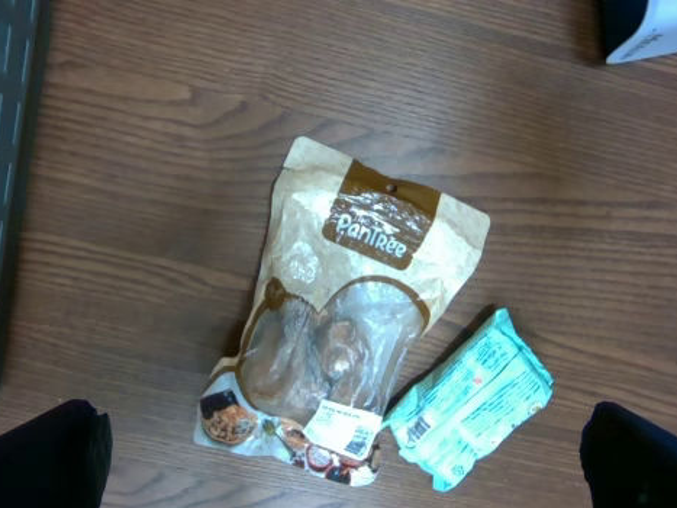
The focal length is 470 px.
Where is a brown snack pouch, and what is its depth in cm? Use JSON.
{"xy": [374, 240], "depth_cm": 33.3}
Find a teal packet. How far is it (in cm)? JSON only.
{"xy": [480, 394], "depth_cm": 34.1}
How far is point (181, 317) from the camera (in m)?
0.347
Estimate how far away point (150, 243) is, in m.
0.340
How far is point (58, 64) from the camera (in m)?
0.324
